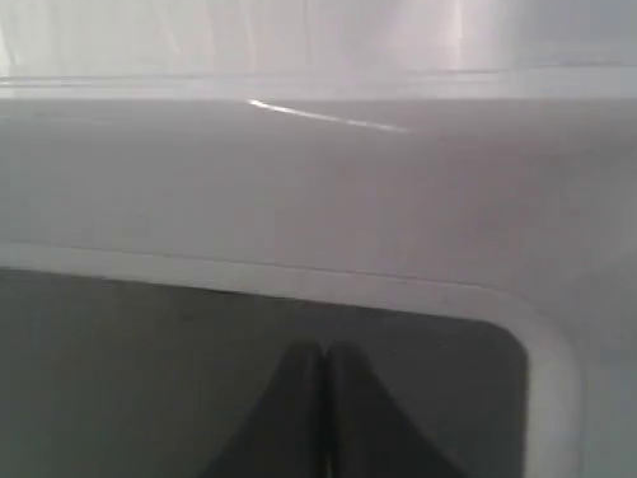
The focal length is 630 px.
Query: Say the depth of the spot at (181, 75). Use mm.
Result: 615mm
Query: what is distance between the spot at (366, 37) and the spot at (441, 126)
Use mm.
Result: 445mm
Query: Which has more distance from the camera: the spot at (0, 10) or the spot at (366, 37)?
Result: The spot at (0, 10)
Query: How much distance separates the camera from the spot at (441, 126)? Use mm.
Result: 139mm
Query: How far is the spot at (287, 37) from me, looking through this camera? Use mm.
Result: 577mm
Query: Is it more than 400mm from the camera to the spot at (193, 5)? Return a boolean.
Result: True
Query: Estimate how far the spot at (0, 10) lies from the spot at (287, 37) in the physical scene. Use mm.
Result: 308mm
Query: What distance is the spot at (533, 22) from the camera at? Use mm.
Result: 506mm
